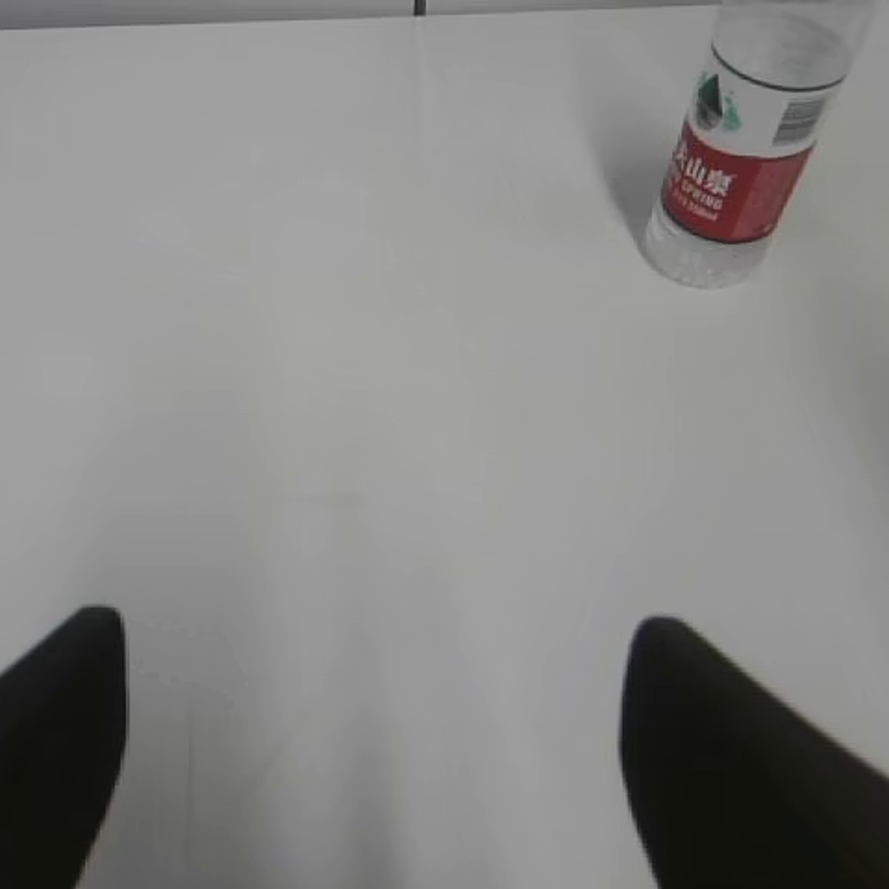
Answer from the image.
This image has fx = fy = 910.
From this vantage point, how far off is the bottle at (780, 60)? In cm, please. Format: JSON

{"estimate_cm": 37.2}

How far is the bottle at (780, 60) displaced sideways from the gripper fingers? In cm, please. Format: JSON Count left as positive.

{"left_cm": -16.2}

Looking through the gripper camera, what's the vertical distance between the gripper's aim line and the bottle at (780, 60)? In cm, please. Format: JSON Positive means down.

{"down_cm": -7.9}

